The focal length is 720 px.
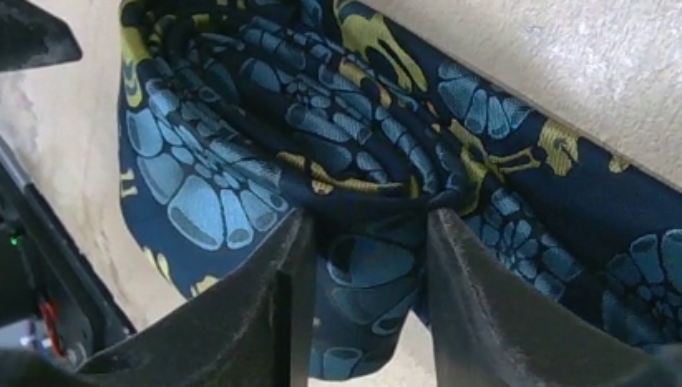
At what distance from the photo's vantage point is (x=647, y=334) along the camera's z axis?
13.3cm

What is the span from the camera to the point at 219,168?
6.17 inches

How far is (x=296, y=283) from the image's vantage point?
0.389 feet

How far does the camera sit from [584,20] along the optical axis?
13.4 centimetres

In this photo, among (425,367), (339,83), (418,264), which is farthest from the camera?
(425,367)

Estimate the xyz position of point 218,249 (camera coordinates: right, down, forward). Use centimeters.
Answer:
(-2.8, 1.3, 16.8)

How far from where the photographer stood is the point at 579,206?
0.141 metres

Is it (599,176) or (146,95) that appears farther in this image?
(146,95)

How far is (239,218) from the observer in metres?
0.159

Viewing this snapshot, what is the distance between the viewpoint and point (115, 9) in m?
0.306

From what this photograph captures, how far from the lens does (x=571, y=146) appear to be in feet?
0.460

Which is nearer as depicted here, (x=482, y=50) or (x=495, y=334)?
(x=495, y=334)

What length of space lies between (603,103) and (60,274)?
38.7 centimetres

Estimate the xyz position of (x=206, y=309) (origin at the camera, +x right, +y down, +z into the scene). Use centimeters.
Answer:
(-1.7, 1.5, 9.4)

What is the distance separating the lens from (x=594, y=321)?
14.1cm

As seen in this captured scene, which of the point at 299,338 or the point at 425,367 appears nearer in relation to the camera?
the point at 299,338

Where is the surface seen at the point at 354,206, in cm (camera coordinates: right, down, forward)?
(0.3, 0.2, 14.5)

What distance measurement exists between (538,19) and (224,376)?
103 millimetres

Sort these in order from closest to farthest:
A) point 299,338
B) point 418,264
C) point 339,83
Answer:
point 299,338
point 418,264
point 339,83

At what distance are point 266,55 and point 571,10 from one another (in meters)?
0.075

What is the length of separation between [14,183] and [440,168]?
0.429m

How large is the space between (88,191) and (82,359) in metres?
0.116

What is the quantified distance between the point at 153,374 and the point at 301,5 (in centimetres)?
13.5
